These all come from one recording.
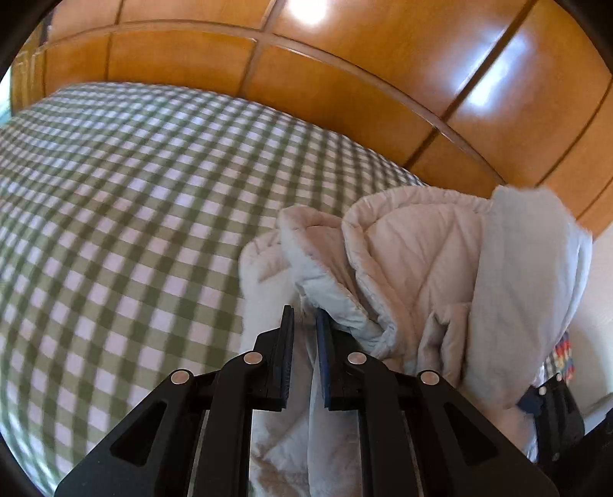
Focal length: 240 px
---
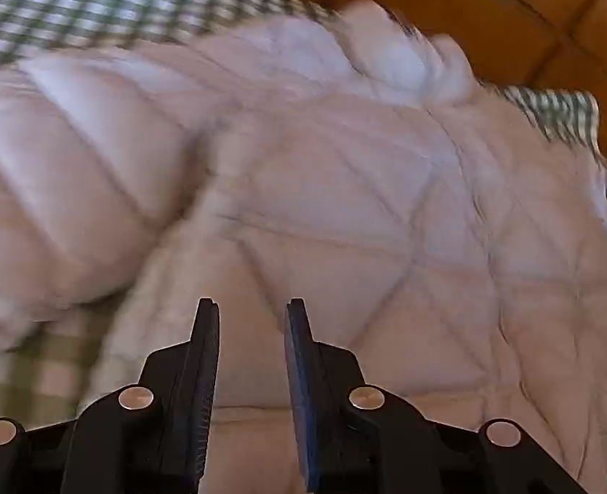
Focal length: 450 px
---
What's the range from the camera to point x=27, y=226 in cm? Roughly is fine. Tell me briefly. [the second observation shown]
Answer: That's 17 centimetres.
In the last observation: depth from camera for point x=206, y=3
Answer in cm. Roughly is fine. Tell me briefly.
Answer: About 40 centimetres from the camera.
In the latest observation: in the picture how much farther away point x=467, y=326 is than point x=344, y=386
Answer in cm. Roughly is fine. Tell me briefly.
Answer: 16 centimetres farther.
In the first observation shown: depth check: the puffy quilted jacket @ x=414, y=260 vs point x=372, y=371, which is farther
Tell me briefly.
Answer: The puffy quilted jacket @ x=414, y=260 is more distant.
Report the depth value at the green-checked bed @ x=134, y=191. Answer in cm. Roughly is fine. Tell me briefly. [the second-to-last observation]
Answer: 17 centimetres from the camera.
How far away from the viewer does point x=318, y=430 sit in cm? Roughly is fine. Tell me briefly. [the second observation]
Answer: 8 centimetres.
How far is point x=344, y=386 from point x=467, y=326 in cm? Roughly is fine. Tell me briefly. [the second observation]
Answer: That's roughly 18 centimetres.
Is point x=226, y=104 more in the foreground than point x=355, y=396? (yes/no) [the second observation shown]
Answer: no
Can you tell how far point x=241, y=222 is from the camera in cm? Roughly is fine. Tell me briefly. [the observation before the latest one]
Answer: It's roughly 20 centimetres from the lens.
